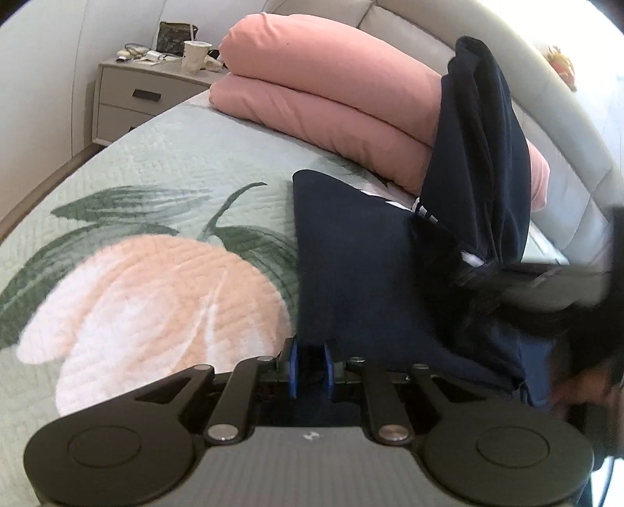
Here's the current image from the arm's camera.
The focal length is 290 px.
Operator: Give me the depth of the bed at x=176, y=172. (Unit: mm) Just the number.
Robot: 227
Operator: Estimate how far from the lens the nightstand at x=133, y=101 is. (Unit: mm) Just the number.
Robot: 696
Operator: From where this photo was taken, how far away is the hoodie at x=351, y=265 in mm? Just the number.
Robot: 205
Operator: Guess how far pixel x=321, y=85 is from the lens. (Unit: mm) Just the number.
Robot: 323
Operator: Estimate how far from the lens pixel x=463, y=82 is. (Unit: mm) Just the number.
Robot: 283
Operator: what depth is pixel x=128, y=162 at
(Unit: mm) Just the number.
Robot: 211
Operator: What is the Euclidean distance between the hoodie at x=351, y=265 and the nightstand at x=133, y=101 in mm? Just the number.
Robot: 973
Operator: Of pixel x=355, y=257 and pixel x=456, y=126, which sits deeper in the scene?
Robot: pixel x=456, y=126
